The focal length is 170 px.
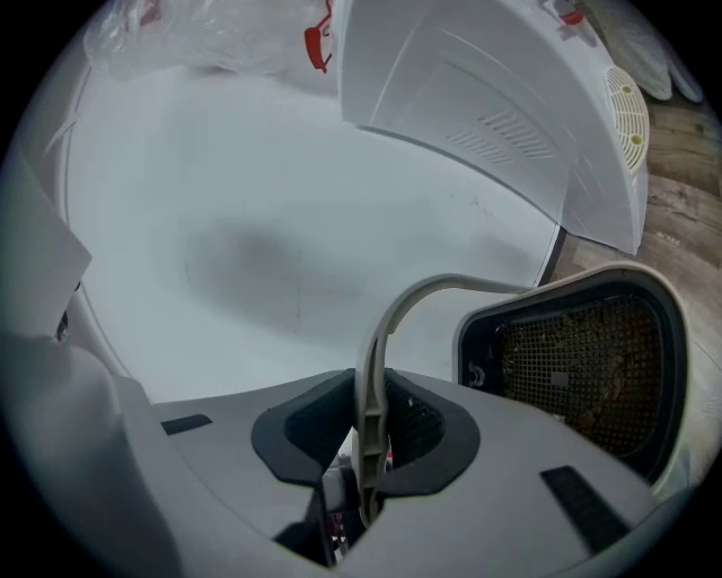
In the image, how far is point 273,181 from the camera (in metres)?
0.252

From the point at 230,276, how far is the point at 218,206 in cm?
14.1

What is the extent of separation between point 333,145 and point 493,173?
318 millimetres

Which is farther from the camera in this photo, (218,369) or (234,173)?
(218,369)

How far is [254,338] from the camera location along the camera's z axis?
0.369 metres

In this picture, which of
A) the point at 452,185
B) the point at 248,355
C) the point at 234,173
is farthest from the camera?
the point at 248,355

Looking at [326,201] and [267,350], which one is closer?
[326,201]

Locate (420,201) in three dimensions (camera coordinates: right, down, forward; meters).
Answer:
(0.114, -0.178, 0.320)

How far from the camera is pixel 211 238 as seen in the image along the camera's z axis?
26.2 cm

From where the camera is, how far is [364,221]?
0.318m

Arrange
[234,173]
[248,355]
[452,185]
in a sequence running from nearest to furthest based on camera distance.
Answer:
[234,173]
[452,185]
[248,355]

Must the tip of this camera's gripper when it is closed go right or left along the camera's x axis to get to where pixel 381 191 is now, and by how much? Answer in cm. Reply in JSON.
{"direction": "right", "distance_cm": 4.0}

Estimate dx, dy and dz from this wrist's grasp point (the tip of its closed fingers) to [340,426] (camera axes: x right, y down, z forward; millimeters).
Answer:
(-7, 28, -23)

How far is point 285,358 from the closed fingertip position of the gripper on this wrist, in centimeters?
39.4

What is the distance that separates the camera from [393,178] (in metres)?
0.292

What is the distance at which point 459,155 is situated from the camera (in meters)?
0.243

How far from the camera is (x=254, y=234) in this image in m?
0.282

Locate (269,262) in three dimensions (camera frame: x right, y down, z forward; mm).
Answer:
(-189, -50, 309)

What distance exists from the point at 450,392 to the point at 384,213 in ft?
1.033

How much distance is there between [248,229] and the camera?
0.905 feet

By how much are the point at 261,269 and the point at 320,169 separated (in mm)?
221

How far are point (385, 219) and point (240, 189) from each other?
0.280 metres

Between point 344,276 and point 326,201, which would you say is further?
point 344,276

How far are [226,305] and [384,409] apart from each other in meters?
0.396

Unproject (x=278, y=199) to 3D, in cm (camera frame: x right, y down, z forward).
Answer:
(-15.6, -16.0, 26.8)

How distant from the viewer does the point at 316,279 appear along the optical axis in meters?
0.346

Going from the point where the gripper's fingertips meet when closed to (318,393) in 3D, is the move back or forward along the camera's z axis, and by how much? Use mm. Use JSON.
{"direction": "back", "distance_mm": 32}
